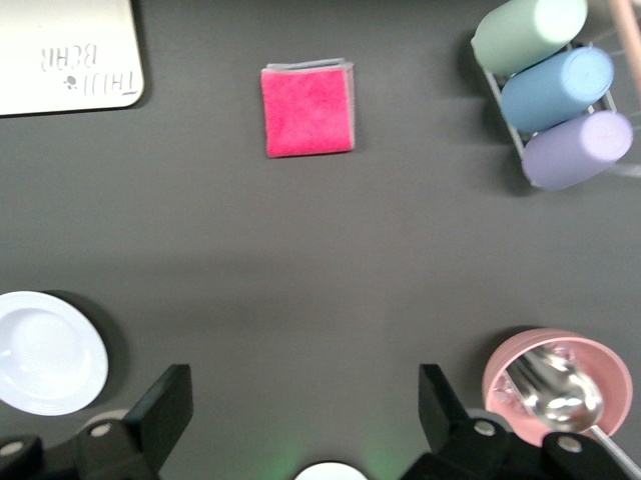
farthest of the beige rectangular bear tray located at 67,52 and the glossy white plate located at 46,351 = the glossy white plate
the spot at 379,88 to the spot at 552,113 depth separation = 11.3 centimetres
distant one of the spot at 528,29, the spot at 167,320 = the spot at 167,320
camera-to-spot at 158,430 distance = 12.2 centimetres
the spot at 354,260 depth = 59.1 centimetres
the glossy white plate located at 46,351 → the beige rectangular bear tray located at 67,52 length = 47.3 centimetres
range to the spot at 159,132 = 55.5 centimetres
